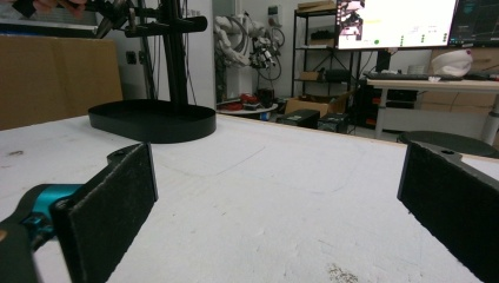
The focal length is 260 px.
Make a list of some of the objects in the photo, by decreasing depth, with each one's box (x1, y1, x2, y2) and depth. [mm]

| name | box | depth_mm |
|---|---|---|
| cardboard box | [299, 72, 319, 81] | 3248 |
| metal shelving unit | [291, 9, 360, 97] | 3193 |
| cardboard box | [308, 39, 334, 48] | 3058 |
| cardboard box | [285, 91, 354, 117] | 2687 |
| cardboard box | [420, 103, 492, 114] | 1804 |
| cardboard box | [421, 91, 495, 107] | 1792 |
| cardboard box | [0, 35, 122, 130] | 1643 |
| black stand | [375, 51, 392, 72] | 1631 |
| computer monitor | [335, 0, 457, 50] | 1544 |
| white desk | [367, 79, 499, 145] | 1465 |
| black keyboard | [366, 73, 463, 81] | 1402 |
| white helmet | [432, 50, 473, 77] | 1397 |
| computer monitor | [450, 0, 499, 47] | 1357 |
| black stool | [398, 131, 499, 158] | 941 |
| black stand | [88, 0, 217, 144] | 538 |
| white desk | [0, 116, 478, 283] | 246 |

